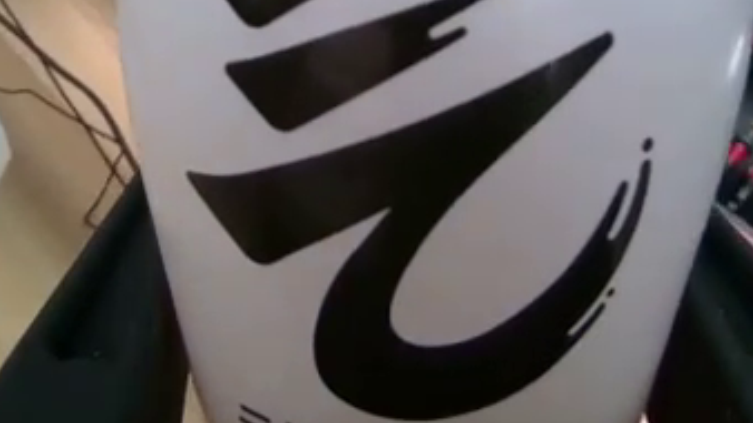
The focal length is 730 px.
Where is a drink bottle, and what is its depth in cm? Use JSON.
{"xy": [433, 103], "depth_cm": 6.3}
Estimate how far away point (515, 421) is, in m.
0.079
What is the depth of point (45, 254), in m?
0.415
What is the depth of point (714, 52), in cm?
6.7
